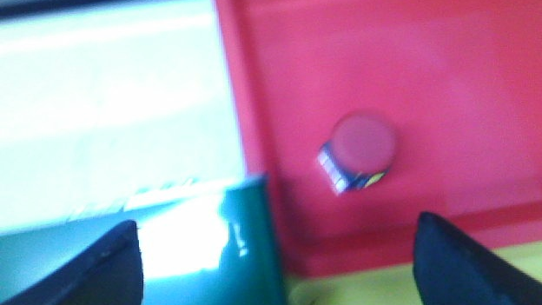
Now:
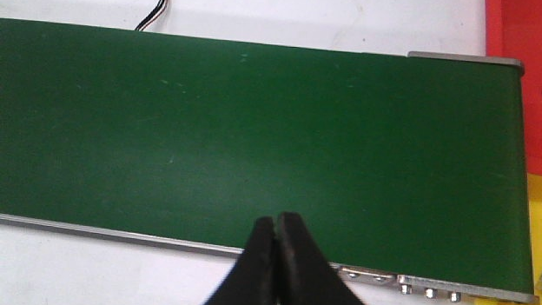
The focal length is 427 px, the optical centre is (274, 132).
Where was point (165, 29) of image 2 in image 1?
out of view
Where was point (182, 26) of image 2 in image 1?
out of view
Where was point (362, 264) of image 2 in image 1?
out of view
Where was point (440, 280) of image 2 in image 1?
out of view
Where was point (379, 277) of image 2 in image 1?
out of view
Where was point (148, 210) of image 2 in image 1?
out of view
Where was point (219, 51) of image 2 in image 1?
out of view
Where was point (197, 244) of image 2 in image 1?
out of view
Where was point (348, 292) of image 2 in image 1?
on the gripper
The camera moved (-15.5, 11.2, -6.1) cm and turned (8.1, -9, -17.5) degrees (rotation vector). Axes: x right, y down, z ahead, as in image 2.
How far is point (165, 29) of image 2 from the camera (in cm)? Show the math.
In image 1: out of view, so can't triangulate
Depth ≈ 41.0 cm
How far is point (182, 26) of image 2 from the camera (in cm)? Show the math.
In image 1: out of view, so can't triangulate
Depth ≈ 41.1 cm
